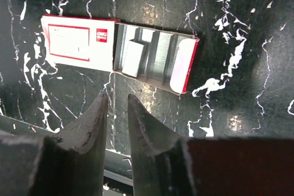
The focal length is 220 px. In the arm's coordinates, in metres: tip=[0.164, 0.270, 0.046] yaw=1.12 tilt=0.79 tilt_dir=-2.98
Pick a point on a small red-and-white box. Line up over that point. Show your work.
Small red-and-white box: at (119, 54)
Where the gripper would land: (139, 87)
Gap right in the image ~ -0.014 m
Gap up in the image ~ 0.027 m
Image right, in the arm's axes = (cos(yaw), sin(yaw)) = (cos(1.12), sin(1.12)) = (0.436, 0.900)
Image up, in the arm's axes = (-sin(yaw), cos(yaw)) = (-0.900, 0.436)
Move = gap right * image right + gap up * image up = -0.014 * (0.436, 0.900) + 0.027 * (-0.900, 0.436) = (-0.030, -0.001) m
New position = tip + move = (0.164, 0.270) + (-0.030, -0.001) = (0.134, 0.269) m
Distance to move = sqrt((-0.030)**2 + (-0.001)**2) = 0.030 m
Lined up already (within 0.02 m)? 0.030 >= 0.02, so no
